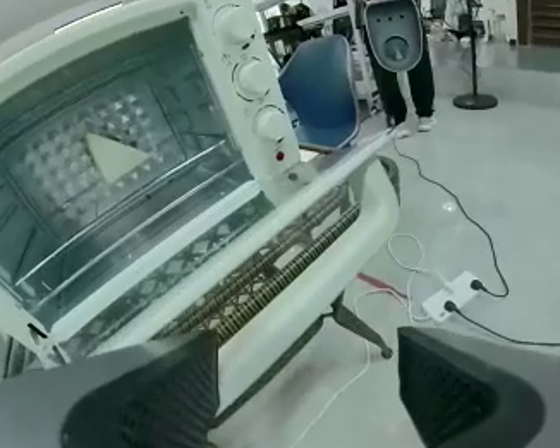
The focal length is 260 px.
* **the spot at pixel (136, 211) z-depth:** 45.6 centimetres
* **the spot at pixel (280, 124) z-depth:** 30.7 centimetres
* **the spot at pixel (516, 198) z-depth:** 93.0 centimetres
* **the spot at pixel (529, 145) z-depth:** 117.4 centimetres
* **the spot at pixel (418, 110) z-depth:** 175.7 centimetres
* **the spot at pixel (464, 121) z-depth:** 167.8 centimetres
